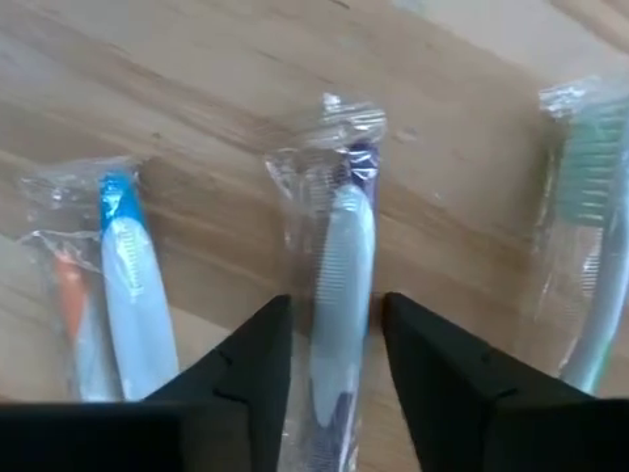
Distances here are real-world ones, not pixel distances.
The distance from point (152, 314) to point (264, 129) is 5.0 centimetres.
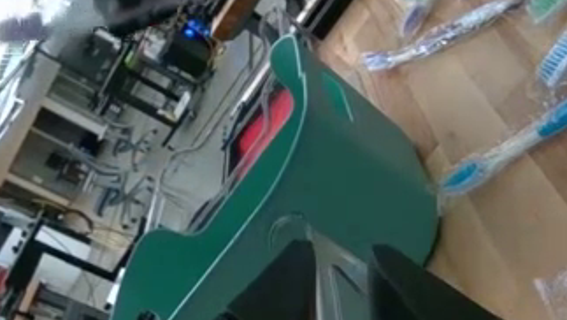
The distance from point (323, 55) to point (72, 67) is 386.0 centimetres.
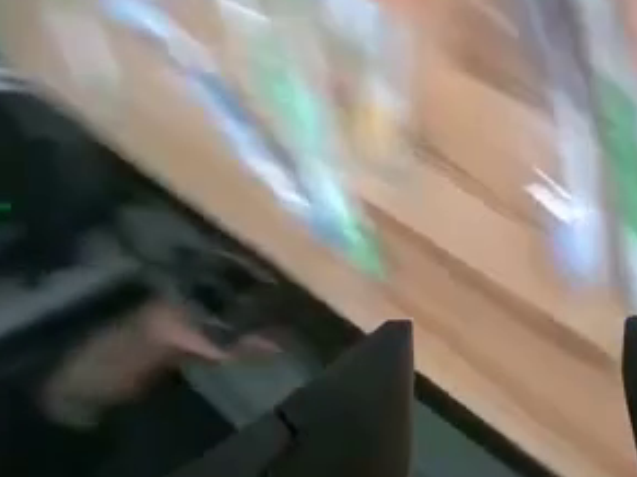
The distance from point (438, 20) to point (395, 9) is 2.1 centimetres.
